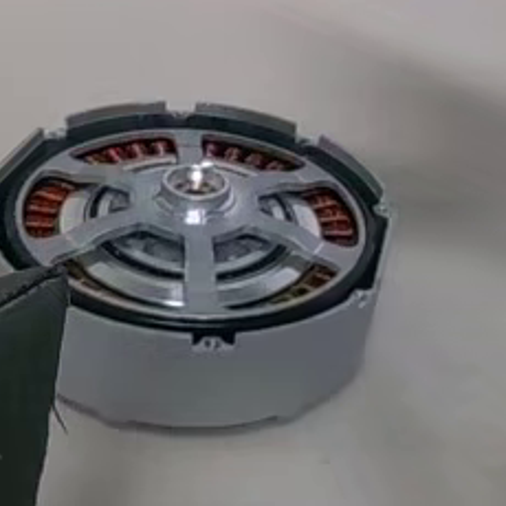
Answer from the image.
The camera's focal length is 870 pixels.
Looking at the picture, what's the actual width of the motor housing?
around 6.8cm
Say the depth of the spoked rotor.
around 16.8cm
